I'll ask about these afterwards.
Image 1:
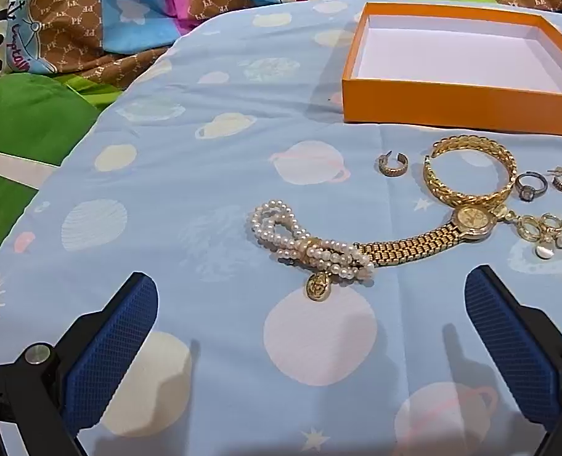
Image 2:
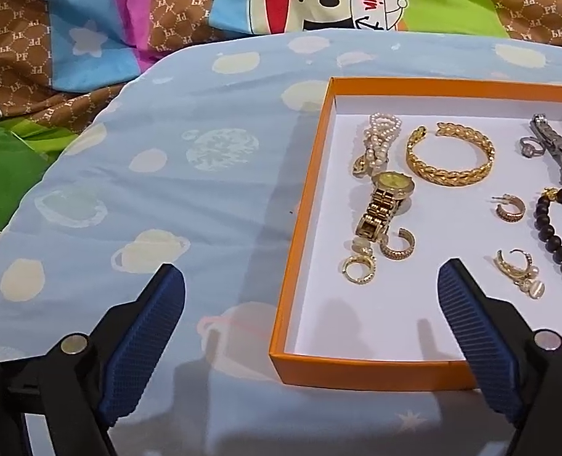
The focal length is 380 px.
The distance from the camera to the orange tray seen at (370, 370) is 0.120m.
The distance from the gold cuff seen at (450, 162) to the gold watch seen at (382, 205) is 0.067m.
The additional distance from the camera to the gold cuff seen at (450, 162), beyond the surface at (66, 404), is 0.161m.
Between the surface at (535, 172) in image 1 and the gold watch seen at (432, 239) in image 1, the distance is 0.089m.
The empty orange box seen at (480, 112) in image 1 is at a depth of 0.211m.
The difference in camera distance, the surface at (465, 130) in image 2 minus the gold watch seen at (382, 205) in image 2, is 0.040m.
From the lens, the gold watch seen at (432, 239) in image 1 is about 0.174m away.
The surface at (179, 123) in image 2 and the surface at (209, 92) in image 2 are 0.049m apart.
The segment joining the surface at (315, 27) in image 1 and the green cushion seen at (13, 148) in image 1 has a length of 0.422m.
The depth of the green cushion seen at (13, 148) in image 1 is 0.408m.
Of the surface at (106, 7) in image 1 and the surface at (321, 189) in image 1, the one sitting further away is the surface at (106, 7) in image 1.
